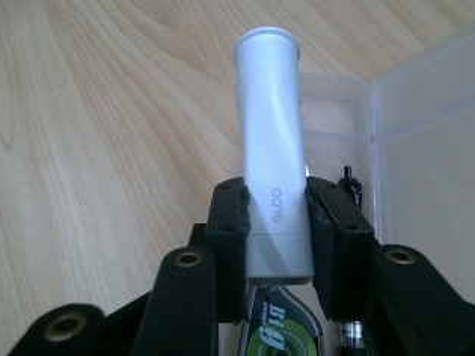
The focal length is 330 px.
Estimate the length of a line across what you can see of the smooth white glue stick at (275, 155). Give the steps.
True span ≈ 1.5 cm
Endpoints: (244, 157), (301, 154)
Apparent span = sqrt((301 - 244)^2 + (157 - 154)^2) = 57 px
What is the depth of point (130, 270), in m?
0.169
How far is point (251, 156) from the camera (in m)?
0.089
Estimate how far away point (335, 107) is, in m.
0.216
